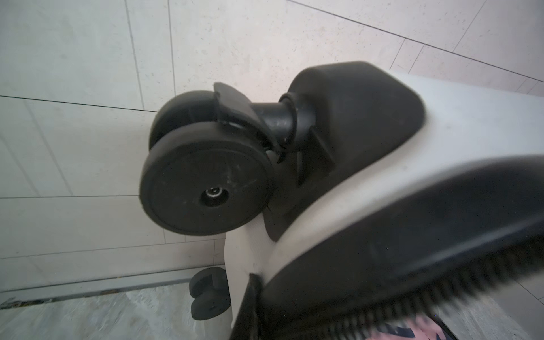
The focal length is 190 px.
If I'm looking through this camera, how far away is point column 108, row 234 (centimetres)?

About 32.7 centimetres from the camera.

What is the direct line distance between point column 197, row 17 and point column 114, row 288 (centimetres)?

The distance is about 45.2 centimetres.

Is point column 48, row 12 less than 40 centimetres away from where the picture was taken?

Yep

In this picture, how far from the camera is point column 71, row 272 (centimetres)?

About 36.1 centimetres from the camera.

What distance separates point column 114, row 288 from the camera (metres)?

Somewhere near 0.368 metres.

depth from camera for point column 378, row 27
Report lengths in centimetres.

I'd estimate 25.7 centimetres.

